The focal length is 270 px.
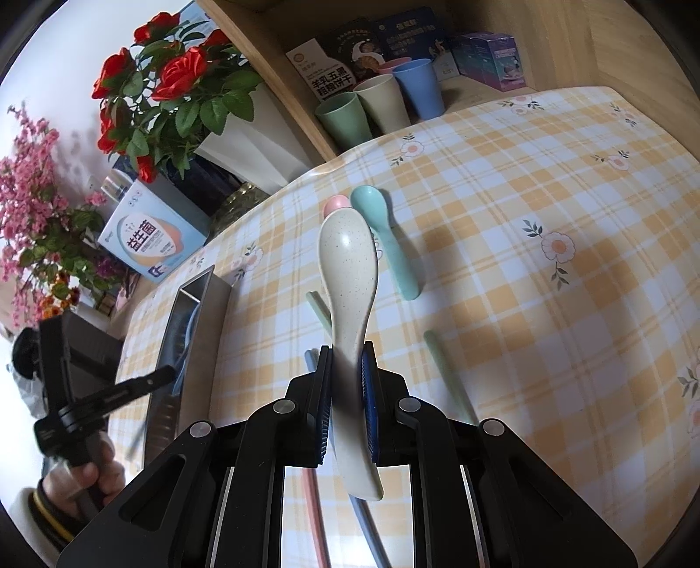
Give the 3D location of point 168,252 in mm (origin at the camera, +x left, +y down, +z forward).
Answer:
(445, -95, 571)

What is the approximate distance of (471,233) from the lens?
207mm

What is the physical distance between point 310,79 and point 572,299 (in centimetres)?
55.0

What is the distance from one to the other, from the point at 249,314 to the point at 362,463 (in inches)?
9.33

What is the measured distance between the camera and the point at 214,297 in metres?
0.310

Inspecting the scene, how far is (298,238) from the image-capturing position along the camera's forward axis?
32.4 cm

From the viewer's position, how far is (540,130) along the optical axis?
223 millimetres

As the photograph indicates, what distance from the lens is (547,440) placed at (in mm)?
105

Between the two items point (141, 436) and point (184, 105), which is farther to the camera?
point (141, 436)

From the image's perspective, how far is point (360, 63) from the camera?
38.9cm

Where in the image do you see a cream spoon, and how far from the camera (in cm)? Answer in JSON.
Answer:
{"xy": [347, 271], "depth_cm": 13.4}

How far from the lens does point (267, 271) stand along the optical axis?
322 mm

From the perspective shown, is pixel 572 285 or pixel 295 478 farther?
pixel 295 478

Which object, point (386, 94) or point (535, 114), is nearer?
point (535, 114)

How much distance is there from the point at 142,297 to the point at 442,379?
90.1 centimetres

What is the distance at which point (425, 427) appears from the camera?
6.5 centimetres

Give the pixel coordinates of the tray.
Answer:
(192, 331)

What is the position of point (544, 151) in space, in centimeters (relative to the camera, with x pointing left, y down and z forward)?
(-21.9, -15.2, 20.7)

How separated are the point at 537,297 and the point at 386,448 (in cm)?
15.7
